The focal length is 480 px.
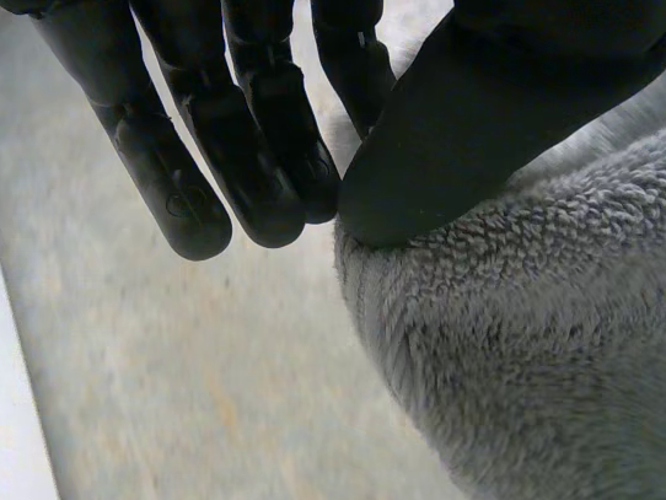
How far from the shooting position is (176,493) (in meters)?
0.555

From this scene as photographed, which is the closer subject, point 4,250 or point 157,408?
point 157,408

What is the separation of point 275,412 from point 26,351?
380 millimetres

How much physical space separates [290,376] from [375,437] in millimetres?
124

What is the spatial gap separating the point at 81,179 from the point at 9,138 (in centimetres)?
21.5

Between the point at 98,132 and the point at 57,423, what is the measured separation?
1.610 ft

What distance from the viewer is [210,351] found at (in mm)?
623

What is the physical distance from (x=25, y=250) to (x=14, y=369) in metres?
0.213

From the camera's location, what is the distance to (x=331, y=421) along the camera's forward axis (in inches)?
22.06

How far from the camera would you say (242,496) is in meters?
0.541

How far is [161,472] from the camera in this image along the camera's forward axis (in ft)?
1.864

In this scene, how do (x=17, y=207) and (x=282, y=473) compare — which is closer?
(x=282, y=473)

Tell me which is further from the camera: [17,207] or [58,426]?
[17,207]

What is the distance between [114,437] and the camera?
59.6 cm

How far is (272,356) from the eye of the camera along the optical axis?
1.988 feet

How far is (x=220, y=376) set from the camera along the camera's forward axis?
0.606m

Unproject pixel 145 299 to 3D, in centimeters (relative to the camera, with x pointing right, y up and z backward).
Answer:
(-26.4, -6.9, -67.4)

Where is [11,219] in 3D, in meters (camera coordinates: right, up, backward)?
(-0.534, 0.051, -0.790)

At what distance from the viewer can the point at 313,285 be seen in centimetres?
63.7

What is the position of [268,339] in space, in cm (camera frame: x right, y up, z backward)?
(-8.3, -11.5, -61.6)

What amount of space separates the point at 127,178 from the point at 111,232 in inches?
3.94
